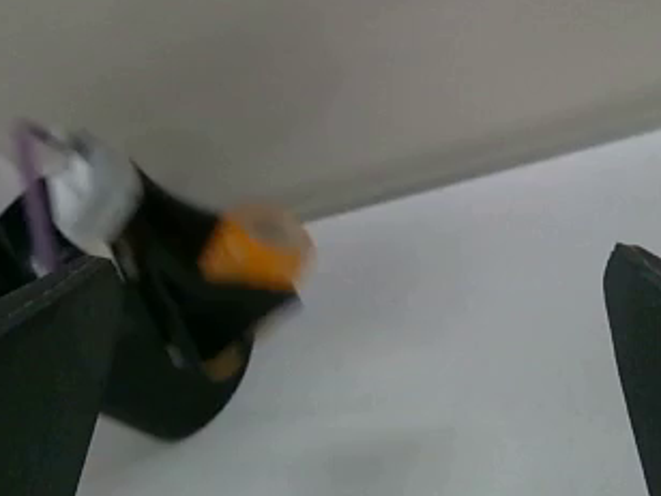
What's the depth of the spot at (280, 157) in this frame in millimetres? Reply in plain English. The depth is 1056 mm.
Compute the depth of the spot at (659, 361) in camera coordinates. [millimetres] Reply in plain English. Maybe 118 mm.
Not the pixel distance, the real one: how far is the spot at (215, 99) from the spot at (275, 447) in millimetres? Reply in plain English. It's about 395 mm.
Quick one: depth of the spot at (215, 99) in millimetres? Reply in plain English. Depth: 992 mm.
Which is nearer in depth, the spot at (46, 220) or the spot at (417, 426)? Reply in plain English. It's the spot at (46, 220).
Could you estimate how far the spot at (275, 447) is from the camera in millimetres? Reply in plain English. I'd estimate 913 mm.
How far off is the spot at (529, 140) from whoever took this picture in millimetres? Reply in plain English. Maybe 902 mm.
distance the spot at (659, 361) and the spot at (529, 140)
[millimetres] Reply in plain English. Looks like 813 mm.
